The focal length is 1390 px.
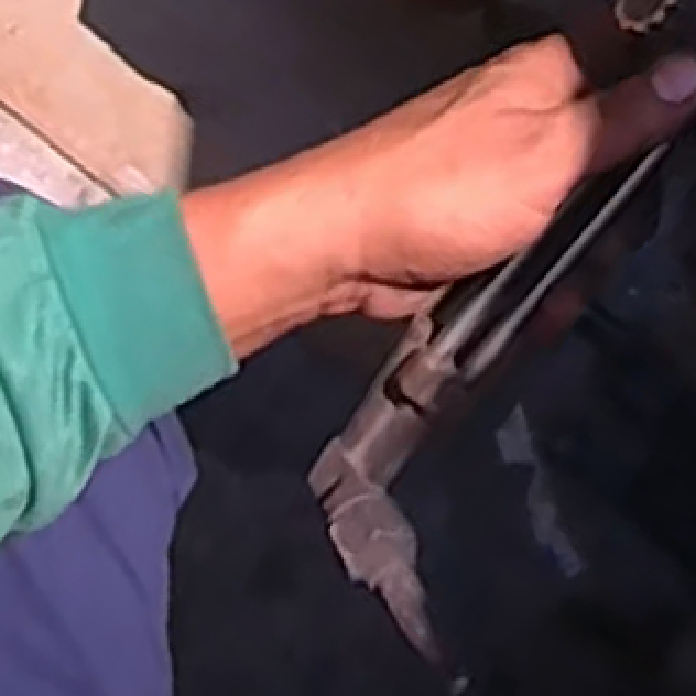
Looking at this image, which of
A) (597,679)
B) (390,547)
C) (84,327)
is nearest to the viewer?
(84,327)

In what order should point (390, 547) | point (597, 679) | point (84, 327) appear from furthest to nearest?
point (597, 679) > point (390, 547) > point (84, 327)

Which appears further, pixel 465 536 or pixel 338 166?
pixel 465 536

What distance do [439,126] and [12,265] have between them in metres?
0.128

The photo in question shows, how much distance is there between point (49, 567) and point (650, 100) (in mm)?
260

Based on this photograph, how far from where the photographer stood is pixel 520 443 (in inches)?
31.91

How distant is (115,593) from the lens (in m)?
0.518

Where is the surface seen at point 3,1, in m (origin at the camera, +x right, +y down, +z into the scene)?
(-0.214, -0.216, 0.868)

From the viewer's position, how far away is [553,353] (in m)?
0.818

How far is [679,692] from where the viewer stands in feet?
2.431

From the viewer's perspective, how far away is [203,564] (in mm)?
808

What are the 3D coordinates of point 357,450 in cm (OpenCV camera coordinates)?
(0.4, 3.5, 48.1)

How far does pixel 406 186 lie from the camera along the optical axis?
0.396 m

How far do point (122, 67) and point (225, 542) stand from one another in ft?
0.963

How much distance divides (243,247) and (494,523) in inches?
16.84

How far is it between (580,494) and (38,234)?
470 millimetres

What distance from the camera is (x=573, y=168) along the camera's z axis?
396 mm

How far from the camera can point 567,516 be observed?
0.800 m

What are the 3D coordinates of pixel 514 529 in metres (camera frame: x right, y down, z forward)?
(0.095, 0.103, 0.796)

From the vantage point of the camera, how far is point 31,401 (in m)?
0.403

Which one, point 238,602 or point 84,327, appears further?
point 238,602

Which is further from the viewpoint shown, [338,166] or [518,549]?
[518,549]

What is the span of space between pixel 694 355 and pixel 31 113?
429mm
